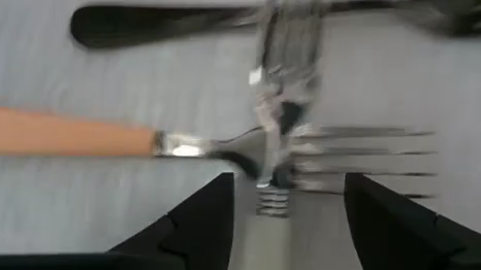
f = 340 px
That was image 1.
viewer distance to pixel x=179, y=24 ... 0.14 m
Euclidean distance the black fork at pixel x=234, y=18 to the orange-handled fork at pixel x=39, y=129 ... 0.09 m
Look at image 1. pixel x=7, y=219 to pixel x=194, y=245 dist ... 0.11 m
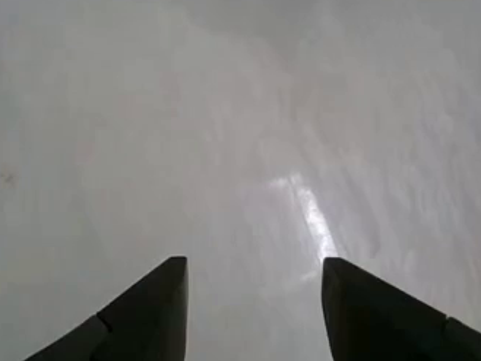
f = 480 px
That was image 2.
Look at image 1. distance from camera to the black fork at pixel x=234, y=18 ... 0.13 m
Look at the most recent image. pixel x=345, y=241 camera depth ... 0.31 m
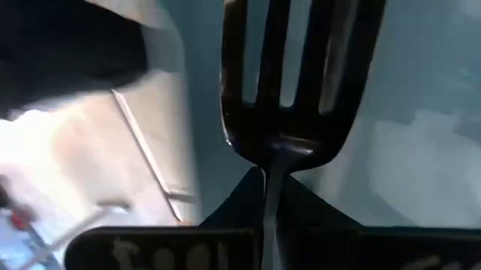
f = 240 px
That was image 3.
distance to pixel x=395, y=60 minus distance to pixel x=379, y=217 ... -0.04 m
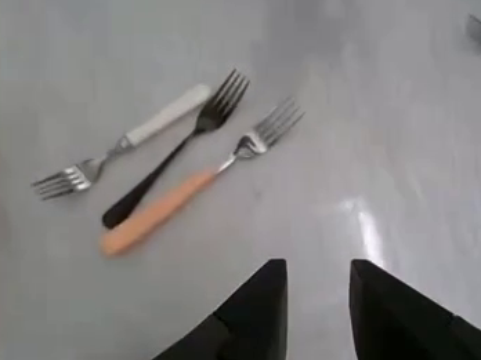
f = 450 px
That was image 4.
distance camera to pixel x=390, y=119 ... 0.40 m
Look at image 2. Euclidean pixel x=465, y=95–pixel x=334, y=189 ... 0.12 m
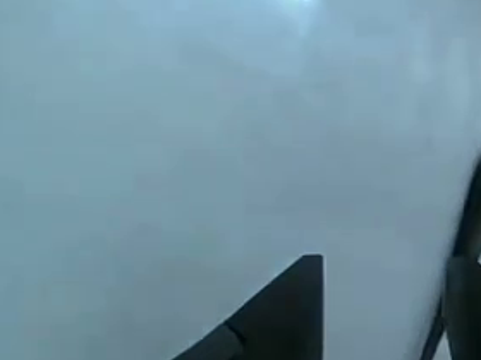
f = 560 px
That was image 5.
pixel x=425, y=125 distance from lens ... 0.18 m
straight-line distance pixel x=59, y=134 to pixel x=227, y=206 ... 0.07 m
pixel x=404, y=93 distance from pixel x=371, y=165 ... 0.03 m
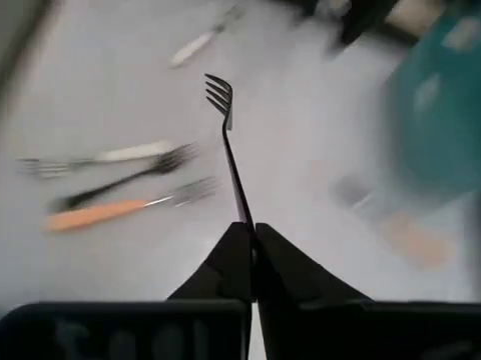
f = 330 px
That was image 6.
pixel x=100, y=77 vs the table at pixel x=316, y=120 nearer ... pixel x=100, y=77
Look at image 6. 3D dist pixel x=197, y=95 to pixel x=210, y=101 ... 0.02 m
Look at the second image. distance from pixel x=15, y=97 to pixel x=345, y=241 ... 0.25 m
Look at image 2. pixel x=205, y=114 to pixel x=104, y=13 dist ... 0.11 m
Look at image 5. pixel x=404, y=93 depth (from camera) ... 0.18 m
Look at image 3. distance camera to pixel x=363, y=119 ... 0.13 m
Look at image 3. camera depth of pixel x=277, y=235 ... 0.09 m
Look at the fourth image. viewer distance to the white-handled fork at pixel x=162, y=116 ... 0.40 m
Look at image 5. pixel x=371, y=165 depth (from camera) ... 0.19 m
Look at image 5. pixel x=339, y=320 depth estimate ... 0.19 m
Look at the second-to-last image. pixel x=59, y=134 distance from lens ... 0.23 m
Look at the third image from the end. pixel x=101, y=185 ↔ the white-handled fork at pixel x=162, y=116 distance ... 0.08 m
